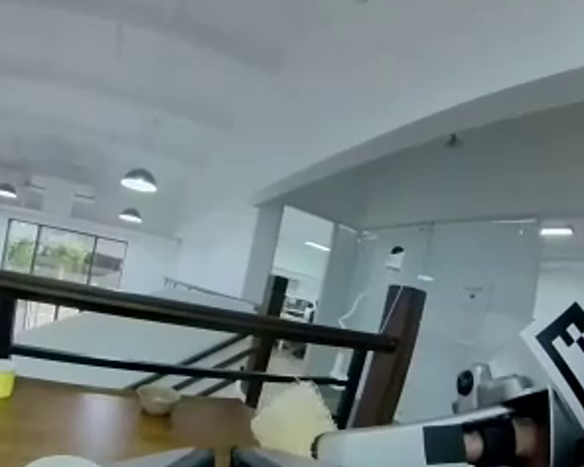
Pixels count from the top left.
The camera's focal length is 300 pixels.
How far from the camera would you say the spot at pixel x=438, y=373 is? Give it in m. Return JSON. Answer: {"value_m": 3.32}
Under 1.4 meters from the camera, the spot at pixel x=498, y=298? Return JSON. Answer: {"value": false}
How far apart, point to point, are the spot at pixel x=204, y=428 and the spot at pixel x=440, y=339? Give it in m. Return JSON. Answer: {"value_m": 3.62}
